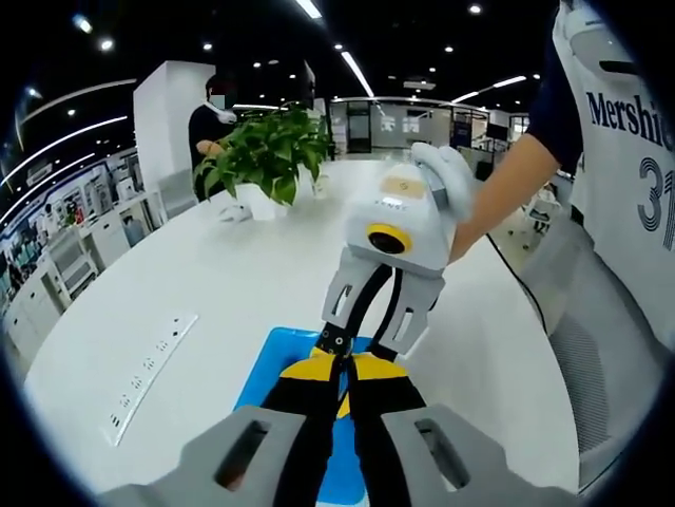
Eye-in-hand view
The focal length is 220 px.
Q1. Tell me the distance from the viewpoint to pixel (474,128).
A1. Depth: 4.672 meters.

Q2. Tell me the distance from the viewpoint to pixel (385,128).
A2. Depth: 5.570 meters.

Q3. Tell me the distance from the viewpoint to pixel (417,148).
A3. Depth: 0.133 meters.

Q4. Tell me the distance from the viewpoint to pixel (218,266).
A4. Depth: 0.443 meters.

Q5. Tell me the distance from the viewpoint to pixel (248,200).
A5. Depth: 0.623 meters.

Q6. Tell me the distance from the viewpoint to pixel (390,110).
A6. Depth: 5.267 meters.

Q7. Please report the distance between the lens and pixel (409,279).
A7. Somewhere near 0.161 meters.

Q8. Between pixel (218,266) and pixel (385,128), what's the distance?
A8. Roughly 6.476 meters.

